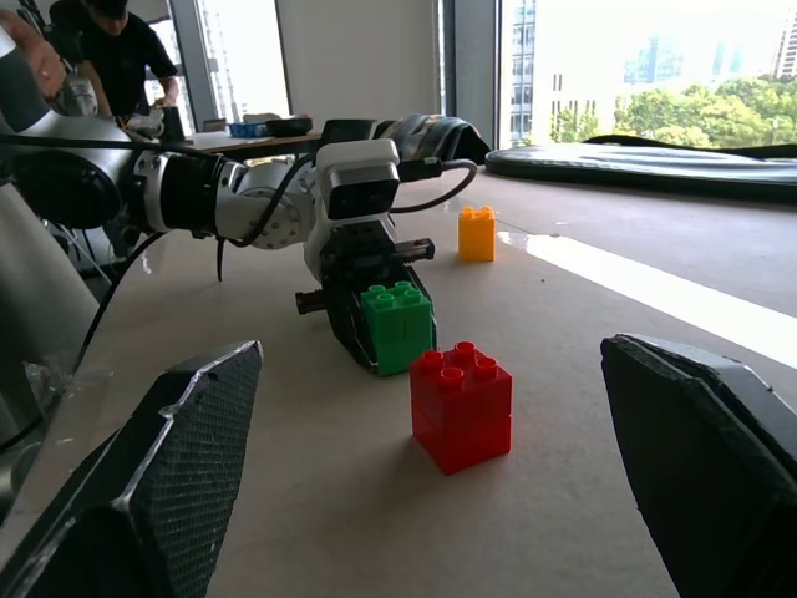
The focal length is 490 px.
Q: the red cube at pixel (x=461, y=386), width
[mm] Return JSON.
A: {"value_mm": 40}
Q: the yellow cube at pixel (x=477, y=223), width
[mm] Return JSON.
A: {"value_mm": 31}
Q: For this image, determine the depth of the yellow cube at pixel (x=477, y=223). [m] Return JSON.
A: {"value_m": 0.413}
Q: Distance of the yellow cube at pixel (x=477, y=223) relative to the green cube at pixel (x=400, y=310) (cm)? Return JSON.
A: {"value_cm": 18.7}
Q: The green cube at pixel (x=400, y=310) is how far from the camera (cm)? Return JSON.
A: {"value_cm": 25.4}
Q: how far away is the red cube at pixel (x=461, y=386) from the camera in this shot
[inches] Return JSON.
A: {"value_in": 7.4}
